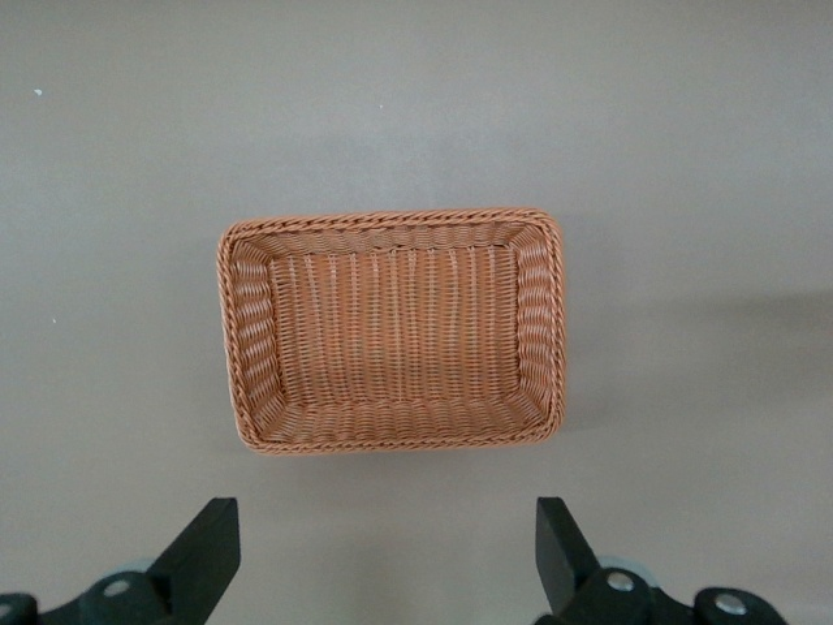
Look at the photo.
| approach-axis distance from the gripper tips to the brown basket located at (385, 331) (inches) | 16.0 |
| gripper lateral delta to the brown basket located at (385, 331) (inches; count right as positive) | -1.2 |
